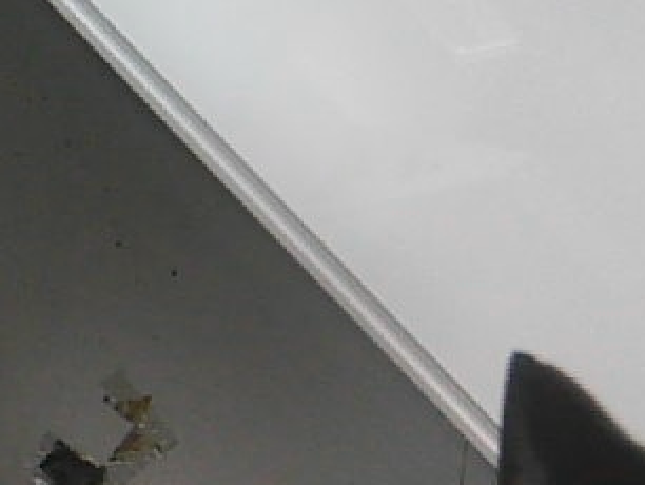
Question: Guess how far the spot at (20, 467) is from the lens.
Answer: ~1036mm

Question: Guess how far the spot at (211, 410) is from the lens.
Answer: ~1088mm

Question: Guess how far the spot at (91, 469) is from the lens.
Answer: ~1051mm

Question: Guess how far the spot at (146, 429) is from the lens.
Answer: ~1071mm

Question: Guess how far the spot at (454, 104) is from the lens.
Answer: ~378mm

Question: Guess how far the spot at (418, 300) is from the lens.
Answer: ~432mm

